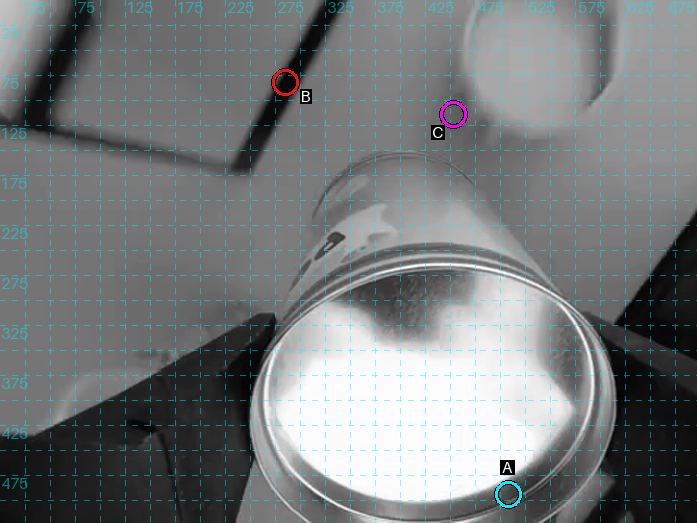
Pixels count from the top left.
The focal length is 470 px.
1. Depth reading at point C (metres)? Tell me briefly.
Point C sits about 0.237 m away.
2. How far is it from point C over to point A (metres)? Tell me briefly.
approx 0.192 m
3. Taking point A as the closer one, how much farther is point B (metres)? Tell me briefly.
I'd say 0.160 m.
